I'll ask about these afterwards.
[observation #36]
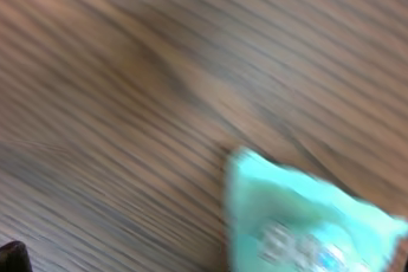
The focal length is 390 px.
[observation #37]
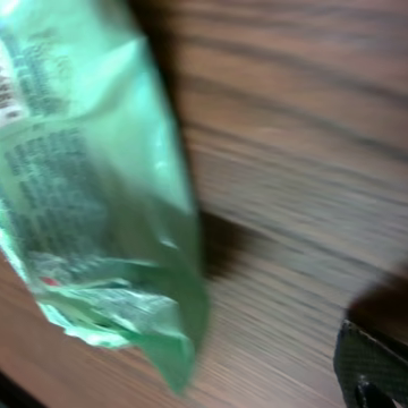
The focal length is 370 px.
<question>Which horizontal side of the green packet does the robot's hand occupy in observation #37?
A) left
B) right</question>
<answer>B</answer>
